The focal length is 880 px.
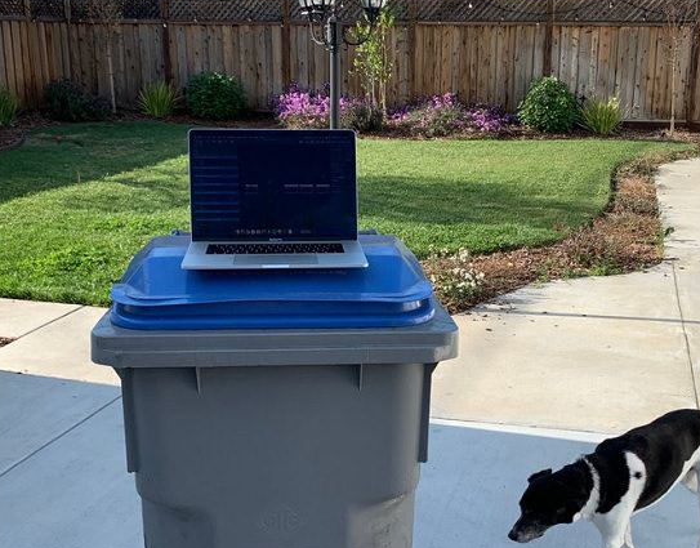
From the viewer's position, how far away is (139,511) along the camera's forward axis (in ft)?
11.3

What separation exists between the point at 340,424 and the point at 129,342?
0.51 meters

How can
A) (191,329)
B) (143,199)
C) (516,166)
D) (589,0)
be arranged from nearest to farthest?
(191,329) < (143,199) < (516,166) < (589,0)

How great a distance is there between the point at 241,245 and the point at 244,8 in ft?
51.0

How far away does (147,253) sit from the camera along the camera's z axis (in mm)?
2395

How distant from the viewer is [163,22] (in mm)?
17248

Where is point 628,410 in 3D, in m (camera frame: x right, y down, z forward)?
(1.39, 0.68, 4.33)

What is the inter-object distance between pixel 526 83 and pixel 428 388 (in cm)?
1454

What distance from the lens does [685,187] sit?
33.9 ft

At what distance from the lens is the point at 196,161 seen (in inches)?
88.3

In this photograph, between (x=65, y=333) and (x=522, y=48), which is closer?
(x=65, y=333)

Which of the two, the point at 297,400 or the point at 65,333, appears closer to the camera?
the point at 297,400

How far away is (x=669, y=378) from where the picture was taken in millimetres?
4721

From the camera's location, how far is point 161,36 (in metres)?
17.3

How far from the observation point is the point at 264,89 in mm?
17015

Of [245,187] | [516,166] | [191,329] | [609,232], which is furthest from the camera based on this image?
[516,166]

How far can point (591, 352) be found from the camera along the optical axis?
5148mm

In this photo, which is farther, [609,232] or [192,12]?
[192,12]

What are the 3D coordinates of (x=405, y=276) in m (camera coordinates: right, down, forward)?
(0.14, 0.01, 2.16)

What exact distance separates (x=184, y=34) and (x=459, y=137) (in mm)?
6115

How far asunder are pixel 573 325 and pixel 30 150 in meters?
9.55

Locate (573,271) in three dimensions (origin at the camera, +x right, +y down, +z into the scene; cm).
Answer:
(175, -2, 681)

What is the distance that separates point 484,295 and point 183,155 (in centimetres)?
723
